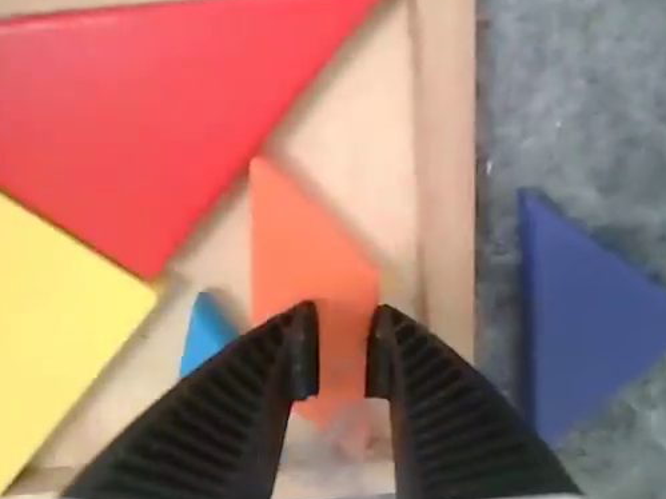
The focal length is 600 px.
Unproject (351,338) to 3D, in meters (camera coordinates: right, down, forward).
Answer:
(0.004, 0.020, 0.139)

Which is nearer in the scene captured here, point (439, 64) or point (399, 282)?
point (439, 64)

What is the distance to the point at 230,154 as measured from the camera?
0.386 ft

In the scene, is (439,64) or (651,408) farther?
(651,408)

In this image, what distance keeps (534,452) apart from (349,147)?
0.066m

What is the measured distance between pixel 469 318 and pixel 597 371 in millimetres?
33

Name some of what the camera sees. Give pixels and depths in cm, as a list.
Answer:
- dark blue triangle (586, 310): 13.3 cm
- orange parallelogram (306, 248): 13.0 cm
- red triangle (154, 108): 11.4 cm
- yellow triangle (19, 323): 13.7 cm

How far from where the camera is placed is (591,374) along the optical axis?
0.141 meters

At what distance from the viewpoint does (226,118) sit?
0.375 feet

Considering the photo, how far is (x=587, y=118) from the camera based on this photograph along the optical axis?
113 millimetres

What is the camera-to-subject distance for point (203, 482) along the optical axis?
8.6 centimetres

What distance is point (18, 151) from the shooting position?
11.8cm

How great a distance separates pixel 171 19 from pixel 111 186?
0.116 ft

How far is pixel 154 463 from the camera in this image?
87mm

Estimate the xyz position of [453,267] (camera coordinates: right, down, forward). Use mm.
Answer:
(26, 4, 129)

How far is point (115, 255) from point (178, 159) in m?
0.026

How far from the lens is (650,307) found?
13.2 centimetres

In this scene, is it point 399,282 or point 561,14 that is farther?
point 399,282
